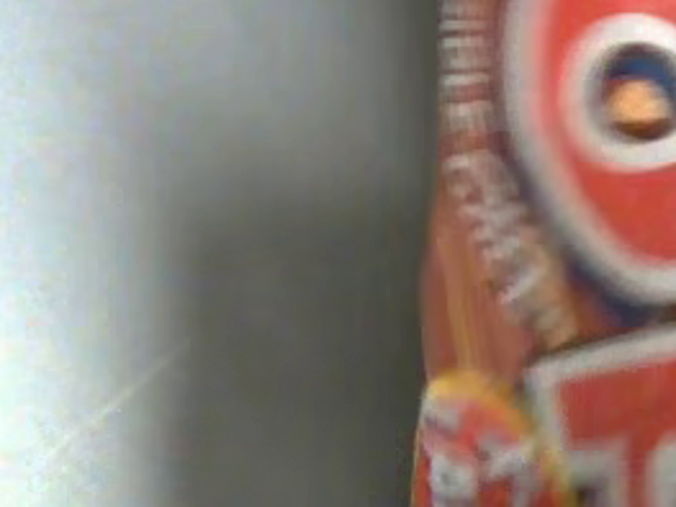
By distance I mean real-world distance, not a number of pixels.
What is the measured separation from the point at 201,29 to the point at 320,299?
0.03 metres

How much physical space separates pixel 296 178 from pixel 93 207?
0.95 inches

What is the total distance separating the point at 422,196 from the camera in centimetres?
9.6

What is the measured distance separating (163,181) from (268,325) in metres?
0.02

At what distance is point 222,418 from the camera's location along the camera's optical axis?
0.10 meters

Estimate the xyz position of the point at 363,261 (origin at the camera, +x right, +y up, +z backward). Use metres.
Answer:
(0.003, -0.001, -0.098)

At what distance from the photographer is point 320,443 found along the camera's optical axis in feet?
0.32

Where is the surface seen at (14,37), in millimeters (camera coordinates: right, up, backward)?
(-36, 25, -109)

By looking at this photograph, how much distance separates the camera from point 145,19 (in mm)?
105

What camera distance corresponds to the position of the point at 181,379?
0.337 ft

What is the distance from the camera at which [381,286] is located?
0.10 meters

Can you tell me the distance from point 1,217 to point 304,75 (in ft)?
0.13

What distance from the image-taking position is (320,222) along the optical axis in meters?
0.10

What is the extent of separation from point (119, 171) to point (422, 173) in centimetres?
3.5

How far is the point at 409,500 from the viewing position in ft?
0.31

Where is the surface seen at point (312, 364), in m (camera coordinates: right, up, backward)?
(-0.003, -0.013, -0.099)

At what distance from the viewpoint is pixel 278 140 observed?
0.10m
